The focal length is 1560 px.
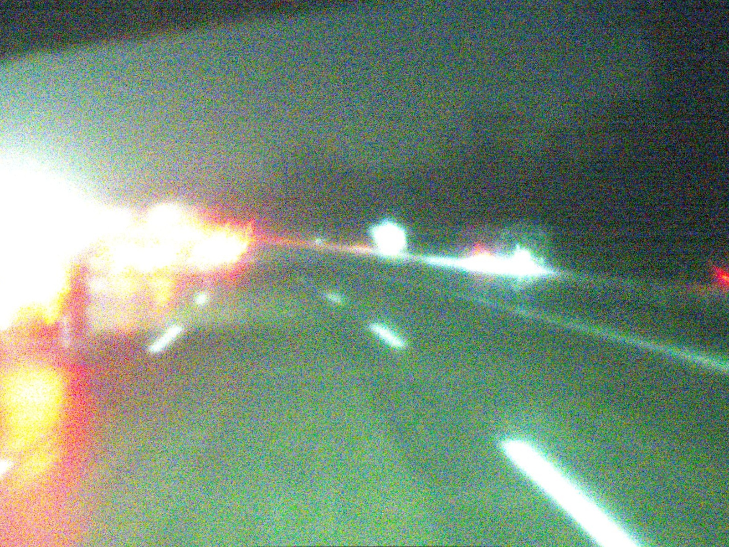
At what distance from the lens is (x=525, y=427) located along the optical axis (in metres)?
12.8

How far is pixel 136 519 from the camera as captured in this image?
841 cm

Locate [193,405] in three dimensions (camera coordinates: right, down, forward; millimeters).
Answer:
(-1539, 1183, 14064)

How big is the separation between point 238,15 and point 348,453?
14133 millimetres

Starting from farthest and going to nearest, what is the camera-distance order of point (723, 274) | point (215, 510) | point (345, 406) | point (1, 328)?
point (723, 274)
point (1, 328)
point (345, 406)
point (215, 510)

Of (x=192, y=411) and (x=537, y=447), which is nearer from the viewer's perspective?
(x=537, y=447)

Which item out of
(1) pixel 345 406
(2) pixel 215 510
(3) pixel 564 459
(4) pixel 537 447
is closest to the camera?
(2) pixel 215 510

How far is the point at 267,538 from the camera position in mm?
7964

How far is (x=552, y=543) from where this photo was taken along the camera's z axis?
7.67m

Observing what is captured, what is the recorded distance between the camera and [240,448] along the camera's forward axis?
11.6 m

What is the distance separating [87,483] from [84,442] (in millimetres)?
2112

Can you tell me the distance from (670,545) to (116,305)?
480 inches

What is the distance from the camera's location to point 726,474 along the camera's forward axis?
10.3 metres

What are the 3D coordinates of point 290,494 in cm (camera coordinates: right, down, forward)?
(-44, 130, 930)

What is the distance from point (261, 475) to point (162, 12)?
17229 mm

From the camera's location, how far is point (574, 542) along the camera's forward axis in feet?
26.2

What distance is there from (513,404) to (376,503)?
573cm

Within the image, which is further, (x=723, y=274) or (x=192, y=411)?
(x=723, y=274)

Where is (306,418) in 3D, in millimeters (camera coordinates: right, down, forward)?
(-493, 1233, 13381)

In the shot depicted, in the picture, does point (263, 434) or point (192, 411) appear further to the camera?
point (192, 411)

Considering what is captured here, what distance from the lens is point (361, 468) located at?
411 inches

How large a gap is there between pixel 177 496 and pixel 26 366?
31.4ft

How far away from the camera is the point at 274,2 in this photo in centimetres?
2318
